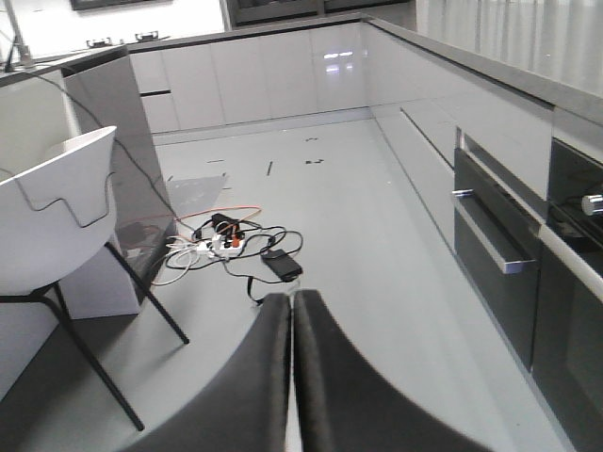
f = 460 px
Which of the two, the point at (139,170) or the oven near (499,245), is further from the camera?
The point at (139,170).
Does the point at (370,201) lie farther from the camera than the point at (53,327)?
Yes.
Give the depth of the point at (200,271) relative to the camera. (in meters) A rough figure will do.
2.0 m.
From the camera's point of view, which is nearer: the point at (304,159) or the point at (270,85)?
The point at (304,159).
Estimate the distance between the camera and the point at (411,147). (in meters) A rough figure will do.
2.3 m.
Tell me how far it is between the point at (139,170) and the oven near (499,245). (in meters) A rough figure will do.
1.4 m.
